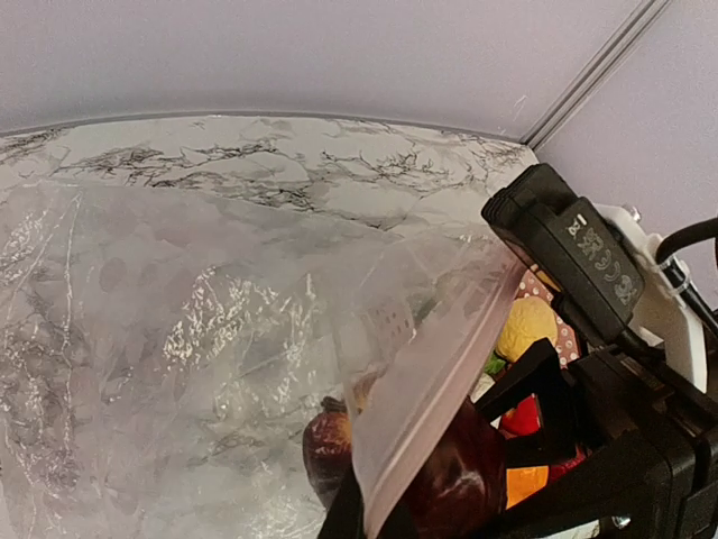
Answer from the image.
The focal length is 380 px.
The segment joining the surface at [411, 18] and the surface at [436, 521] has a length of 52.3 cm.
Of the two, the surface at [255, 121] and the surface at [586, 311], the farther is the surface at [255, 121].
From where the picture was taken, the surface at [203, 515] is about 24.4 cm away.
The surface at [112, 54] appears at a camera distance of 32.3 cm.
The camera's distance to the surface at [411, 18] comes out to 41.6 cm.
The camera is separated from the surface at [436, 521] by 9.9 cm.
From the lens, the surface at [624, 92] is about 52.7 cm away.
